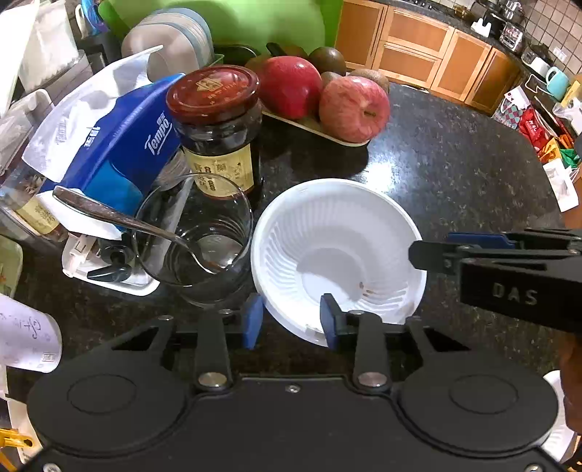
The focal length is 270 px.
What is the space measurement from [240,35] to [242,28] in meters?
0.02

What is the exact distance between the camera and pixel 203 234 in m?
0.21

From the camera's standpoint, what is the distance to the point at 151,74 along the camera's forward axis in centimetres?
26.7

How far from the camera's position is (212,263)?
0.644ft

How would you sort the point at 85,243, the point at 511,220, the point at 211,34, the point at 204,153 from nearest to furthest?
the point at 204,153 → the point at 85,243 → the point at 511,220 → the point at 211,34

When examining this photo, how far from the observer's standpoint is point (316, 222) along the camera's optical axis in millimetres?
223

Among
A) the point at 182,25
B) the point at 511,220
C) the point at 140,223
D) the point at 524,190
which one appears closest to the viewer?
the point at 140,223

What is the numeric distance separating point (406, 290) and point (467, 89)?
2.72 metres

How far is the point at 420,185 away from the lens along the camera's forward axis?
0.29 m

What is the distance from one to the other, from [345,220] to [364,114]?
4.79 inches

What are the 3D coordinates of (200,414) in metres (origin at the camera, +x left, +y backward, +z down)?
(0.020, -0.047, 0.038)

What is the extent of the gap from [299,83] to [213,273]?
0.706ft

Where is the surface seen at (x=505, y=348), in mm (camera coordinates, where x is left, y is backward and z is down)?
(-229, -208, 121)

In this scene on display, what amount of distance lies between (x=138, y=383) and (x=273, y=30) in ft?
1.56

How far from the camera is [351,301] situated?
0.22 metres

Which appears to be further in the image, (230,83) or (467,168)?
(467,168)

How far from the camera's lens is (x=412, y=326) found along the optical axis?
0.09 m

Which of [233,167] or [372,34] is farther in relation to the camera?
[372,34]

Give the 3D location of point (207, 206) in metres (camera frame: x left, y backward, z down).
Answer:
(0.072, -0.219, -0.025)

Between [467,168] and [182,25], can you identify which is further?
[467,168]

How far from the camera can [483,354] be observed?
0.198 feet

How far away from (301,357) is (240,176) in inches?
6.02

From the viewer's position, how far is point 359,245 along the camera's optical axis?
0.766 feet
